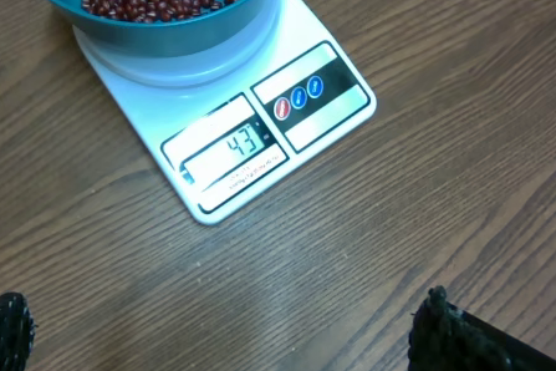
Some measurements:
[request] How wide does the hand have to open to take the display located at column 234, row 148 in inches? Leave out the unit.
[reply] 0.8
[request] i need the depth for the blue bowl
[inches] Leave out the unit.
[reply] 8.3
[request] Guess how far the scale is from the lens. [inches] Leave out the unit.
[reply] 10.6
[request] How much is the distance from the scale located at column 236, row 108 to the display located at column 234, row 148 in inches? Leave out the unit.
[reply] 1.1
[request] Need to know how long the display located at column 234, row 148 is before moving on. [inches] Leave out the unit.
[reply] 2.1
